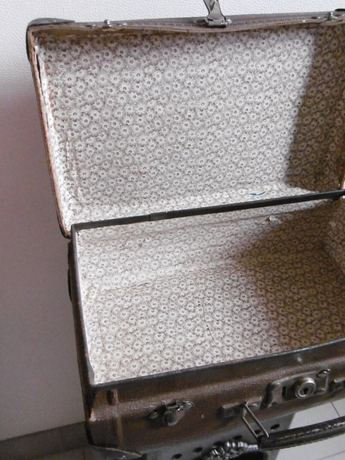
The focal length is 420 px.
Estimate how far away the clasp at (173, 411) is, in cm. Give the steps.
Opposite edges: (149, 417), (193, 403)
True span ≈ 4.2 cm
Apparent span = √((193 - 149)² + (417 - 403)²) = 46 px
Distance = focal length · true span / apparent span = 420 · 4.2 / 46 = 38.3 cm
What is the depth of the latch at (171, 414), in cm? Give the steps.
Opposite edges: (149, 417), (193, 405)
True span ≈ 4.2 cm
Apparent span = √((193 - 149)² + (417 - 405)²) = 46 px
Distance = focal length · true span / apparent span = 420 · 4.2 / 46 = 38.3 cm
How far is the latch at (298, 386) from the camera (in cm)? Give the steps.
Opposite edges: (267, 394), (328, 379)
True span ≈ 6.5 cm
Apparent span = √((328 - 267)² + (394 - 379)²) = 63 px
Distance = focal length · true span / apparent span = 420 · 6.5 / 63 = 43.3 cm
